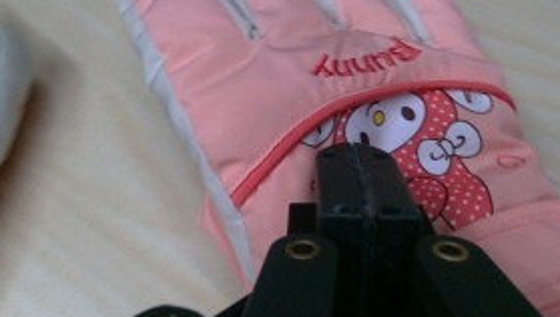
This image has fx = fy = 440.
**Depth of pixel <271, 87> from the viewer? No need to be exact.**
13 cm

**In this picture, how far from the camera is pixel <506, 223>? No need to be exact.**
10 cm

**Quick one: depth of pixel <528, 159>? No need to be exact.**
11 cm

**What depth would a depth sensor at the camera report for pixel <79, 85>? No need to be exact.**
18 cm

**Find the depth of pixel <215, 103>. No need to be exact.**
13 cm

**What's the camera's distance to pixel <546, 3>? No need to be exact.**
16 cm

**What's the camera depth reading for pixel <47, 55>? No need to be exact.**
19 cm

